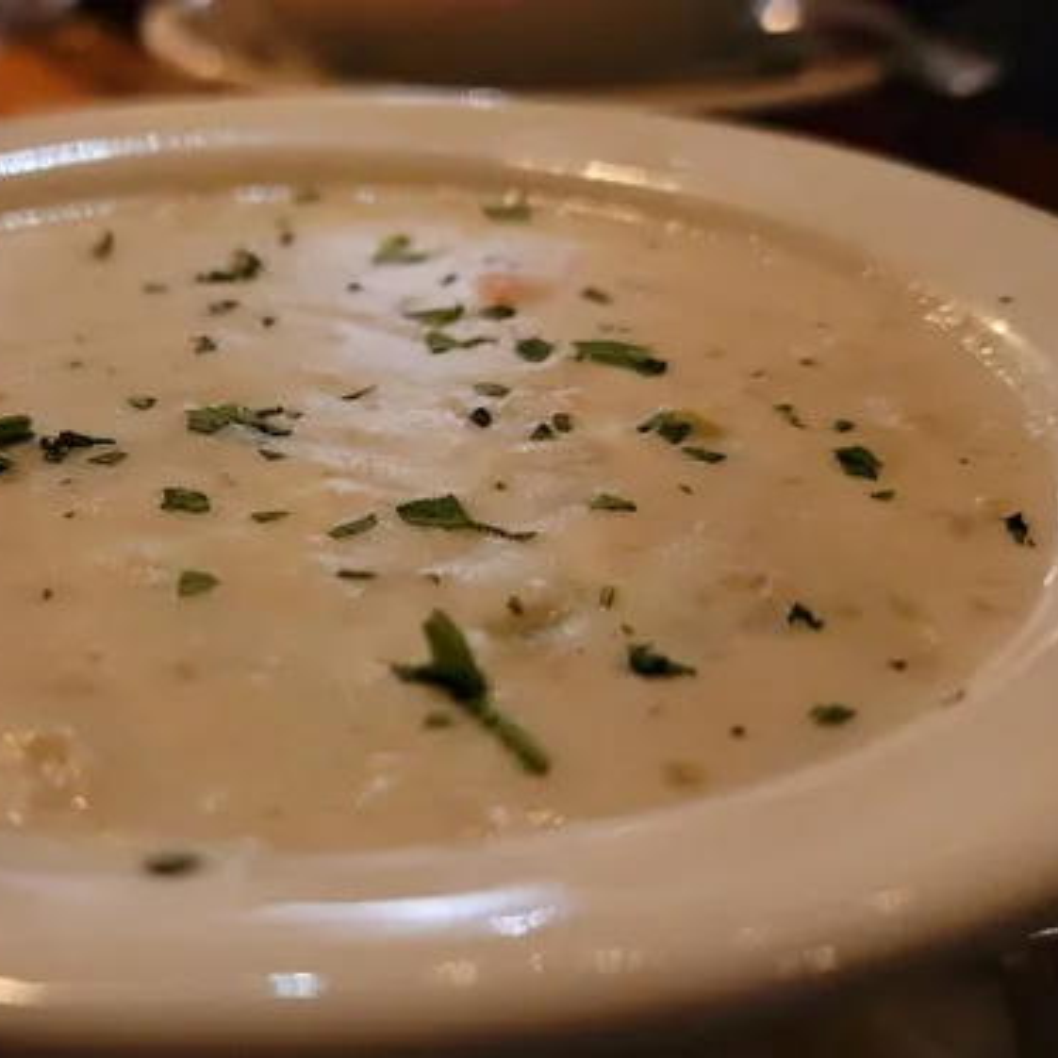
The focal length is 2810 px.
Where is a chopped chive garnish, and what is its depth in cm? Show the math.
Position in the image: (471, 691)
Edges: (425, 618), (544, 773)
Size in pixels = √((544 - 425)² + (773 - 618)²) = 195 px
Physical size ≈ 1.4 cm
Distance from the camera = focal length · physical size / size in pixels = 2810 · 1.4 / 195 = 20.2 cm
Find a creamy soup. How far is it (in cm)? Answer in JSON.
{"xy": [287, 516], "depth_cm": 22.4}
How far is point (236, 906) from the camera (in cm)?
16.5
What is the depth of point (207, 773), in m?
0.189
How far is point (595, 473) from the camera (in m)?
0.230
